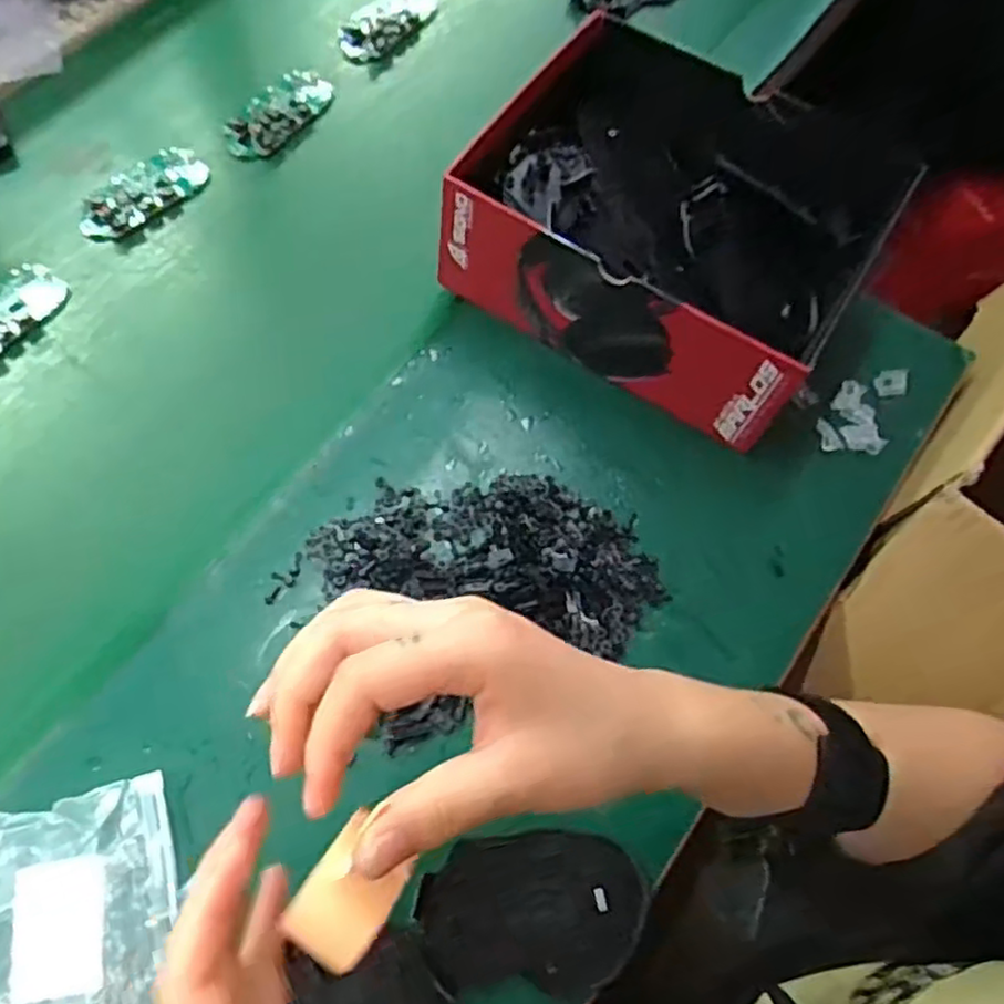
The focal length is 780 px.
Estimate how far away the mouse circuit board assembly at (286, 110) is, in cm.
60.1
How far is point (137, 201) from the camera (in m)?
0.559
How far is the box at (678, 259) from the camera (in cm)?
50.5
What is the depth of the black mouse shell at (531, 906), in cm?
39.0
